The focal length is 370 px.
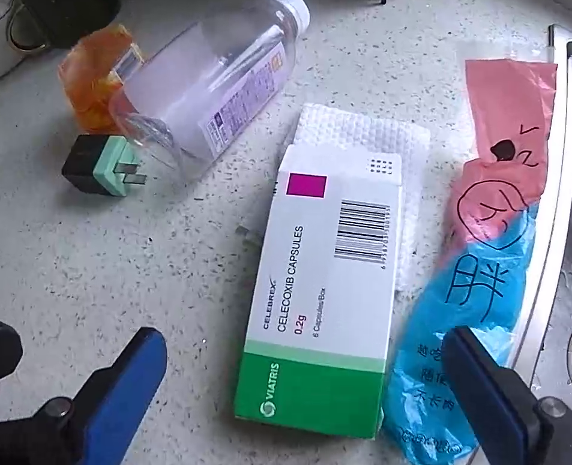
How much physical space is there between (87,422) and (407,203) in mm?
164

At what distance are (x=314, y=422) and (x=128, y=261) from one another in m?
0.129

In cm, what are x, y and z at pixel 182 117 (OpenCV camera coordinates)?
(-5.0, -5.5, 16.4)

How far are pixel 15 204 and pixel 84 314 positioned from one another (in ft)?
0.383

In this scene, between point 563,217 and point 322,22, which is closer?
point 563,217

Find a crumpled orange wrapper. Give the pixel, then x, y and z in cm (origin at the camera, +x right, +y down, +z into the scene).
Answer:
(95, 78), at (-11.3, -8.9, 18.0)

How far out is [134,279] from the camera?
0.603 feet

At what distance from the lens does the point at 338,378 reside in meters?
0.128

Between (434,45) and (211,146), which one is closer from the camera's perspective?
(211,146)

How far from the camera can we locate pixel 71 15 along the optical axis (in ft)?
0.840

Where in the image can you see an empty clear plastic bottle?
[212, 96]

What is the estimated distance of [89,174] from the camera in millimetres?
184

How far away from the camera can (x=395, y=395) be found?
0.138 metres

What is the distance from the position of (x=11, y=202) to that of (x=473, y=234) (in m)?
0.303

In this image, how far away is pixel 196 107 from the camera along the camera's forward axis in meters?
0.165

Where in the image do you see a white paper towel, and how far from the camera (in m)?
(362, 132), 0.192 m

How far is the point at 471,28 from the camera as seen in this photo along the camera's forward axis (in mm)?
233

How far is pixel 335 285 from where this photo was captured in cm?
14.1

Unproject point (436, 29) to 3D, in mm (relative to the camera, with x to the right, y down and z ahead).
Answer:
(114, -157, 234)

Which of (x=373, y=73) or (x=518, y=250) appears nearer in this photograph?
(x=518, y=250)
